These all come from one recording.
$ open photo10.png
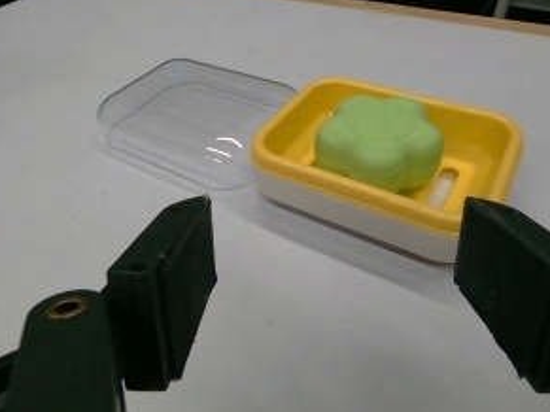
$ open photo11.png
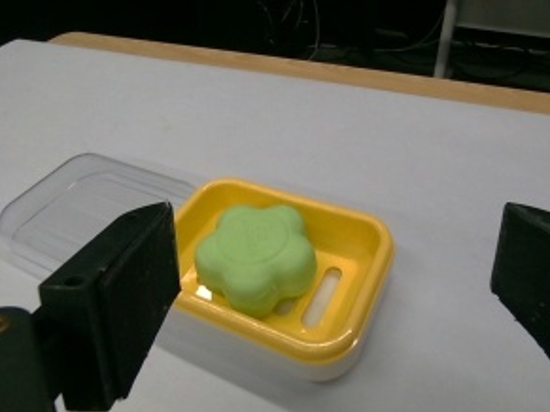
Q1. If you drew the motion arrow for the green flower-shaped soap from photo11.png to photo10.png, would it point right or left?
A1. Right

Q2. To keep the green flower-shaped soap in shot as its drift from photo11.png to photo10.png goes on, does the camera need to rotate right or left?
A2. Right

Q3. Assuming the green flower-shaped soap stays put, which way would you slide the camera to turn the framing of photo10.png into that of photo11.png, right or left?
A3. Right

